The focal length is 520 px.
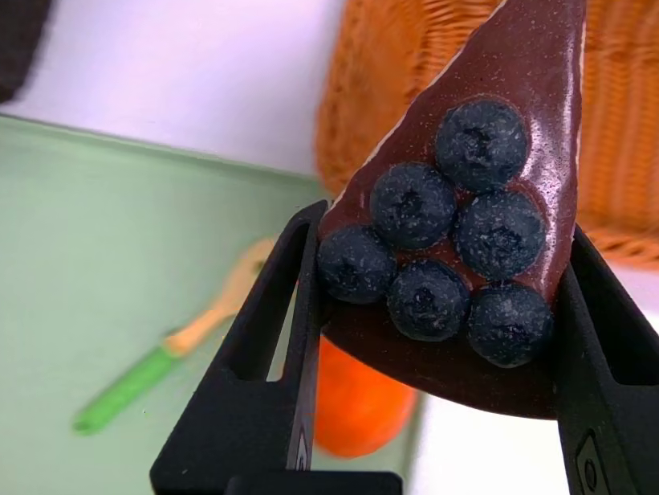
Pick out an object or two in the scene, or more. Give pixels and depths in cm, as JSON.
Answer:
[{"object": "chocolate cake wedge", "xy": [497, 151], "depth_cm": 9.6}]

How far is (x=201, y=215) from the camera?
35.7 cm

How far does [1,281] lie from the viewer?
14.26 inches

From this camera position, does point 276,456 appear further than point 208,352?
No

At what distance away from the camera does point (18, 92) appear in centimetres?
38.6

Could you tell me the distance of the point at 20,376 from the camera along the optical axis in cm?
34.9

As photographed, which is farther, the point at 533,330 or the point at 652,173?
the point at 652,173

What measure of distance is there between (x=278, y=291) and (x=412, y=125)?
46 millimetres

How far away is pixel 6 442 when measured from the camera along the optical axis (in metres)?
0.342

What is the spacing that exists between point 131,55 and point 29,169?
10.6 cm

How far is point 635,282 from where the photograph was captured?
32.0cm

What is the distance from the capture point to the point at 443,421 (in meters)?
0.317

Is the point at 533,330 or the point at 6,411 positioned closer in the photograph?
the point at 533,330

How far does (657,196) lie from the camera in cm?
31.4

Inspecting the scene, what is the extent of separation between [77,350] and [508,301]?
319mm

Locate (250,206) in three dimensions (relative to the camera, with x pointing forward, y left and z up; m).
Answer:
(0.355, 0.052, 0.027)

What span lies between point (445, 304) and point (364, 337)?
24mm

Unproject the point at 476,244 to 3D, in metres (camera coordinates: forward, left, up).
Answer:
(0.101, -0.029, 0.001)
